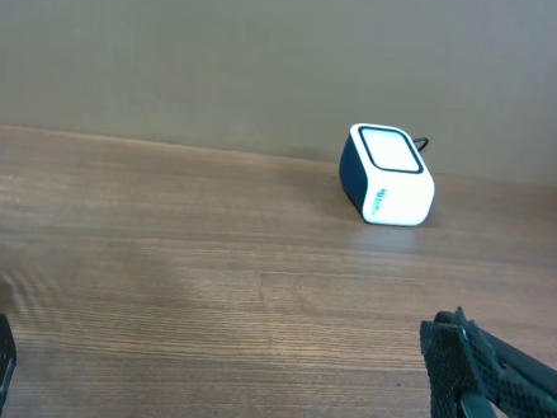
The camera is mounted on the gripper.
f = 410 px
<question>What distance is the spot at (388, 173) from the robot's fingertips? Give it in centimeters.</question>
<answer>~44.1cm.</answer>
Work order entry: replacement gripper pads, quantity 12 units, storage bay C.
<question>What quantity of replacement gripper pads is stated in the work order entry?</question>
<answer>12 units</answer>
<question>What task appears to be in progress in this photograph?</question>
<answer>A gripper appears to be approaching a small boxy device resting on a surface, possibly in order to pick it up.</answer>
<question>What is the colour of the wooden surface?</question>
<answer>The wooden surface is brown.</answer>
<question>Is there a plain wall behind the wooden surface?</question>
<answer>Yes, there is.</answer>
